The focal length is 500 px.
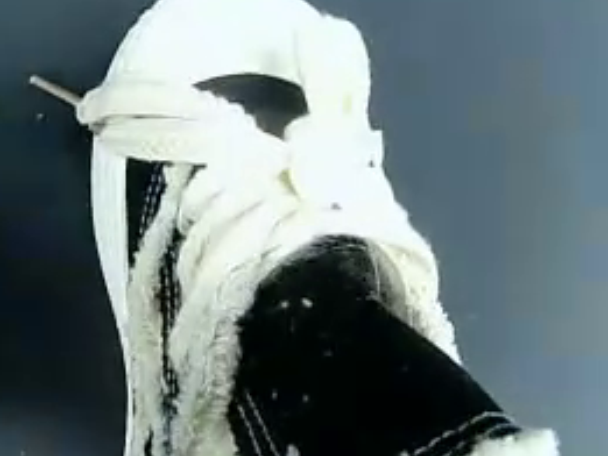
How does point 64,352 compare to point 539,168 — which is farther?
point 539,168

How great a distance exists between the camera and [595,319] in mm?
338

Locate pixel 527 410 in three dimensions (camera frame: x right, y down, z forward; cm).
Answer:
(15.7, 11.1, 29.1)

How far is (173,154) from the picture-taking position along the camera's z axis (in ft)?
0.385

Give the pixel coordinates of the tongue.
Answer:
(359, 401)

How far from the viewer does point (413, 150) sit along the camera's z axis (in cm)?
23.3

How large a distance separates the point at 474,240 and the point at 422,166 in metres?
0.052

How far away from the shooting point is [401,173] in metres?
0.229

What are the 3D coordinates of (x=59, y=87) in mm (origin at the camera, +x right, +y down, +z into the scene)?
(-83, -53, 155)

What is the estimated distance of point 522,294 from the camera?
280 millimetres

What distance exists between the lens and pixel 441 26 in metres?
0.249

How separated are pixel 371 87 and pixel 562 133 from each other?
0.176 meters

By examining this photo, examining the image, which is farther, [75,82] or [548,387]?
[548,387]

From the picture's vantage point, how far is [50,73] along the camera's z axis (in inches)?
6.02

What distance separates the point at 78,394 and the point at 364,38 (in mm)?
197

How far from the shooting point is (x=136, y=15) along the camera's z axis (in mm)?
169

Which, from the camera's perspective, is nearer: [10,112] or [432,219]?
[10,112]
